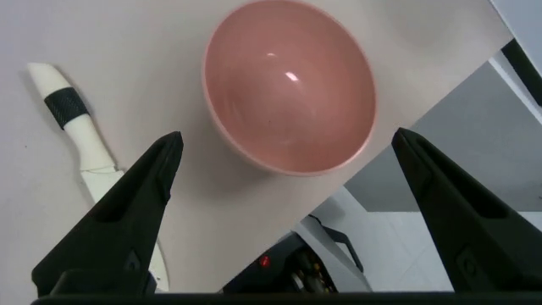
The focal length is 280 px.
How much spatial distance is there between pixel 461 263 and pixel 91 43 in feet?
0.965

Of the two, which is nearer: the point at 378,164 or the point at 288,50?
the point at 288,50

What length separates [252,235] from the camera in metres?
0.240

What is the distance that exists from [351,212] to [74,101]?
110.2cm

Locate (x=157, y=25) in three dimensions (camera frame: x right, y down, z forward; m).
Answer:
(-0.108, -0.125, 0.260)

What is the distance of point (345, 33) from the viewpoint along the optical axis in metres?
0.236

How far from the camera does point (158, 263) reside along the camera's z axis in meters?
0.209

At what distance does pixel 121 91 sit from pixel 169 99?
40 millimetres

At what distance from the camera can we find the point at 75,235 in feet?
0.239

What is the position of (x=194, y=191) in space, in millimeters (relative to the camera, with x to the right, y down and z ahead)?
(-64, 29, 233)

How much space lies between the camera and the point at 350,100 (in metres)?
0.250

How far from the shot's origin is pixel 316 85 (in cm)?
27.1

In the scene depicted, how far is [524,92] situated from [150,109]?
569 mm

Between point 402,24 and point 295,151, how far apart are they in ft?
0.855

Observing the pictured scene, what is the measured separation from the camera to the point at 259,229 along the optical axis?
0.798 ft

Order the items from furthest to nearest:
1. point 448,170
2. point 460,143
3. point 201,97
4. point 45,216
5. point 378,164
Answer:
1. point 378,164
2. point 460,143
3. point 201,97
4. point 45,216
5. point 448,170

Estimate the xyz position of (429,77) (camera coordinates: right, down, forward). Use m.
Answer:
(0.210, -0.105, 0.359)

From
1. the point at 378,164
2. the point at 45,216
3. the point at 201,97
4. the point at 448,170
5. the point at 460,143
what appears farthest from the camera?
the point at 378,164

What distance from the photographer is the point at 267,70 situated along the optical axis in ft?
0.872

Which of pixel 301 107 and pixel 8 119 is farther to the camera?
pixel 301 107

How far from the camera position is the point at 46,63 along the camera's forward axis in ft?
0.728

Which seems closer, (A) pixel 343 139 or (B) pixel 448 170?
(B) pixel 448 170

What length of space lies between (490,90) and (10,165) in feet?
2.121
